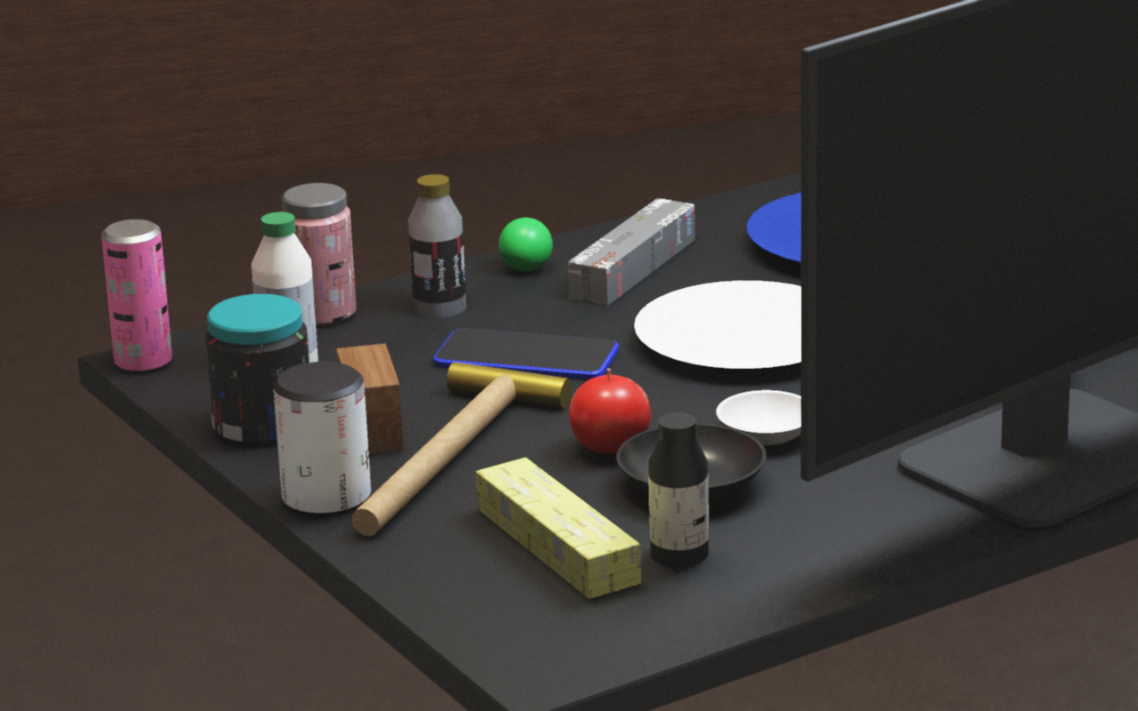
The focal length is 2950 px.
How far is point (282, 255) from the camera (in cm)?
265.8
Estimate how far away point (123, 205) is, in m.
5.725
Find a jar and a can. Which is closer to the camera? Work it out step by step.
Jar: pixel (325, 247), depth ≈ 275.9 cm
Can: pixel (322, 438), depth ≈ 240.0 cm
Depths: 240.0 < 275.9
Closer to the camera: can
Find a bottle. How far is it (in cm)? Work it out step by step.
Location: (678, 494)
Opposite edges: (677, 412), (680, 566)
Apparent span = sqrt((680 - 677)^2 + (566 - 412)^2) = 154 px
Physical span ≈ 12.4 cm
Distance = focal length * physical span / apparent span = 2950 * 12.4 / 154 = 237.5 cm
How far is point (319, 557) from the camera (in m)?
2.369
